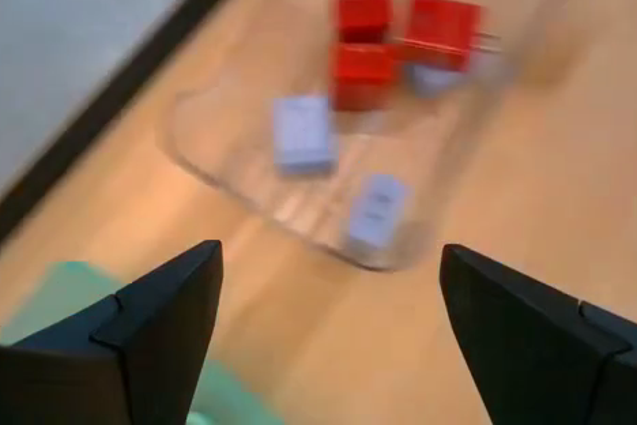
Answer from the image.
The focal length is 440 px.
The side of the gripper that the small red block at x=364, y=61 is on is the right.
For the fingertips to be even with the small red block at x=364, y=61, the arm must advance 230 millimetres.
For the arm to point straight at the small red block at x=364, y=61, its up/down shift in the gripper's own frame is 30 millimetres up.
